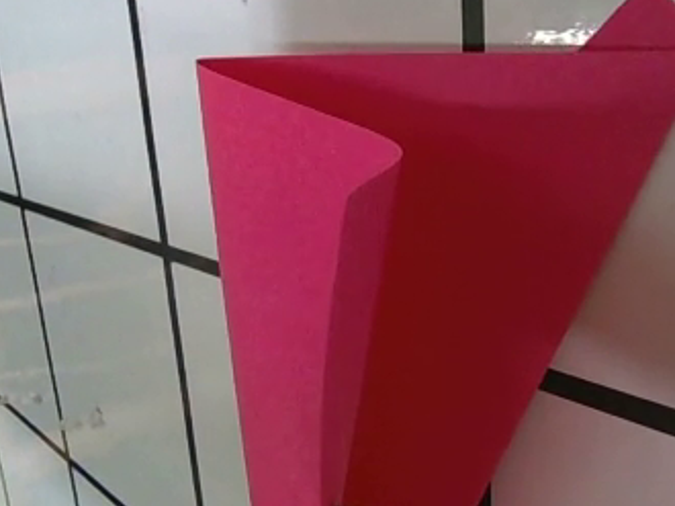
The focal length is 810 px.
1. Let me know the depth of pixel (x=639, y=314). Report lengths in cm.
11 cm.
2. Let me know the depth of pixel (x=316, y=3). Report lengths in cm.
14 cm.
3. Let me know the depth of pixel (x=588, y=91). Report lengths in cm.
10 cm.
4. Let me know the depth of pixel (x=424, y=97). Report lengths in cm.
11 cm.
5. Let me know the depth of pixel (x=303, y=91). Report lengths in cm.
12 cm.
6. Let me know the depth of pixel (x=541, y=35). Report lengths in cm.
11 cm.
